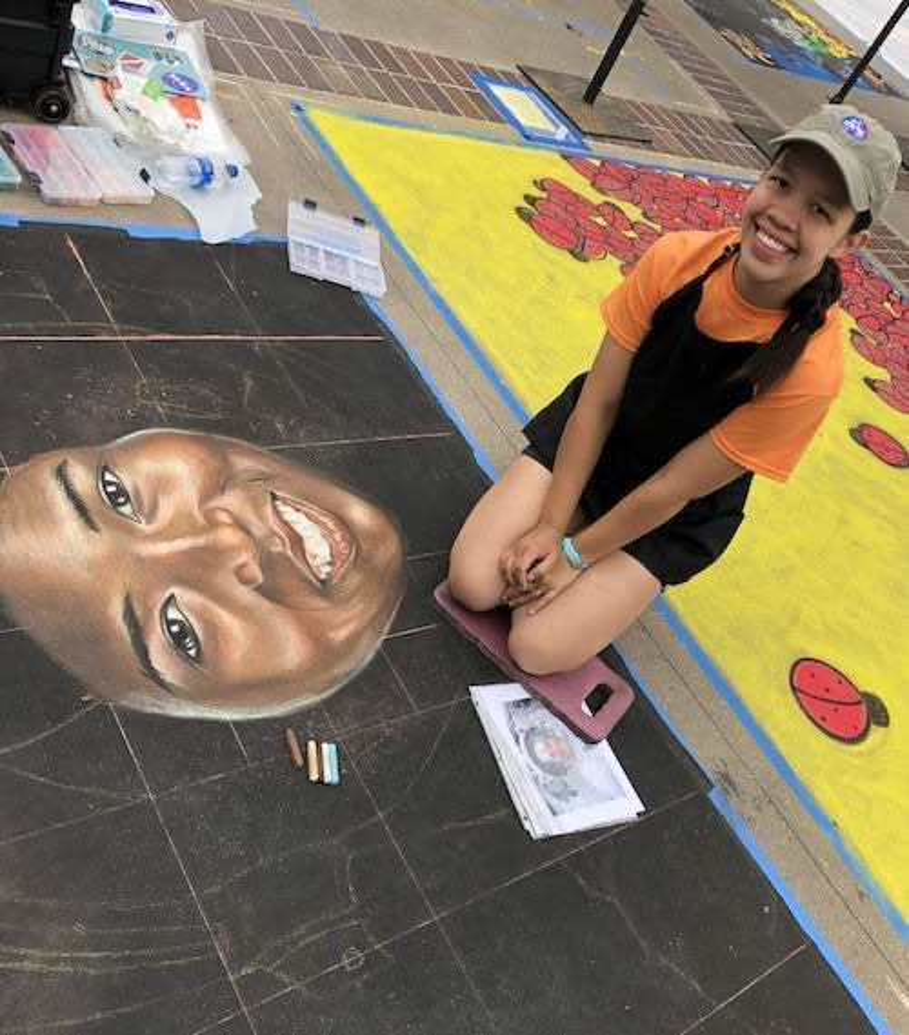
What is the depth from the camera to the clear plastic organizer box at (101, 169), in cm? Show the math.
Opposite edges: (58, 128), (151, 202)
Real span parallel to the image plane ≈ 41.2 cm
Span in pixels = sqrt((151 - 58)^2 + (202 - 128)^2) = 119 px
Focal length ≈ 950 px
Depth = focal length * real span / span in pixels = 950 * 41.2 / 119 = 328.9 cm
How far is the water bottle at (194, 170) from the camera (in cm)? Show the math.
Opposite edges: (148, 171), (240, 171)
Real span parallel to the image plane ≈ 33.4 cm
Span in pixels = 240 - 148 = 92 px
Depth = focal length * real span / span in pixels = 950 * 33.4 / 92 = 344.9 cm
